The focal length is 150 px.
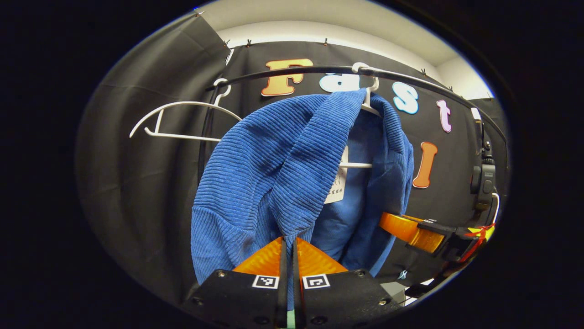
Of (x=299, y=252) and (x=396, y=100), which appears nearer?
(x=299, y=252)

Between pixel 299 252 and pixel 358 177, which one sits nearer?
pixel 299 252

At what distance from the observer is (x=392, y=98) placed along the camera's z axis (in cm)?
54.4

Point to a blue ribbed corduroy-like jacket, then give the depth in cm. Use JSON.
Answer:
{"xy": [278, 168], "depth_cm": 14.9}

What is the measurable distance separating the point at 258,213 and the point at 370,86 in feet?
2.733

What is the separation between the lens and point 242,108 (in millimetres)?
754

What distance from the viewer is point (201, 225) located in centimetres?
10.8

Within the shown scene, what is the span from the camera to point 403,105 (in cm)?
52.9

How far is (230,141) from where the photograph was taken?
126 mm

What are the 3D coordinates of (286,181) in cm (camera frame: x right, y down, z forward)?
(-0.4, 1.5, 13.3)

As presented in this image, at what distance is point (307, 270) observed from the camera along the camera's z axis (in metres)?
0.074

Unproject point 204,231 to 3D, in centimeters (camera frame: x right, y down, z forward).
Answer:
(-8.2, 6.9, 10.7)

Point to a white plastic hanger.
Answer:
(365,103)

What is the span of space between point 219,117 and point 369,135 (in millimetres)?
816

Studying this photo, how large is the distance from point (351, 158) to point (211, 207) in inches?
7.95

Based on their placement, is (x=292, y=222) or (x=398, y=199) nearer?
(x=292, y=222)

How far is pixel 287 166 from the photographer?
135mm

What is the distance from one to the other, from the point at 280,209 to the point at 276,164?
0.050m

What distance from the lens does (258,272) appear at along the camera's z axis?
2.77 inches

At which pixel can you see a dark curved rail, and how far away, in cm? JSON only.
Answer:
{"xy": [319, 70], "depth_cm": 20.1}
